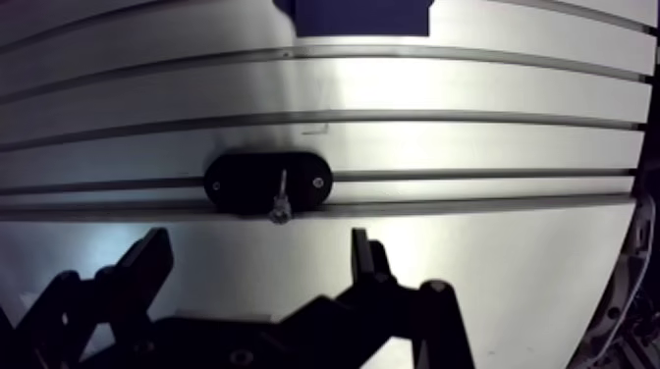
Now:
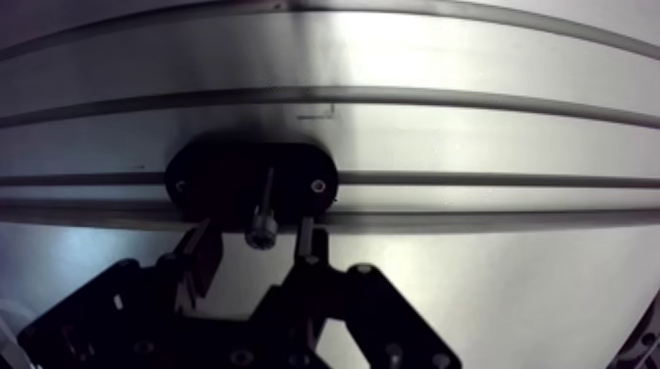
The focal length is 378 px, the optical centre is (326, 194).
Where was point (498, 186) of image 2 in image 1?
[456, 180]
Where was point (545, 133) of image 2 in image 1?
[491, 137]
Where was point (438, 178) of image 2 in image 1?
[409, 174]
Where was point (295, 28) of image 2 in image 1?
[299, 70]
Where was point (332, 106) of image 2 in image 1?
[326, 124]
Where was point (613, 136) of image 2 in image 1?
[551, 136]
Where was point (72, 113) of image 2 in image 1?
[126, 131]
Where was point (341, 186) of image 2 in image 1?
[335, 183]
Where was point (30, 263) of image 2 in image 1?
[78, 257]
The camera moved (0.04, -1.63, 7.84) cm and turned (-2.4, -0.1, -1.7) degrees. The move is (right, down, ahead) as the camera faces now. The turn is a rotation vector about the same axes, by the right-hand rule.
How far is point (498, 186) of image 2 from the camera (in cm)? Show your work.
Same point in image 1: (456, 180)
Lens distortion: too large to triangulate
Depth by eye ≈ 22.2 cm
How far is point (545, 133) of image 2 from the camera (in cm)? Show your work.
Same point in image 1: (491, 137)
Lens distortion: too large to triangulate
Depth by eye ≈ 20.1 cm
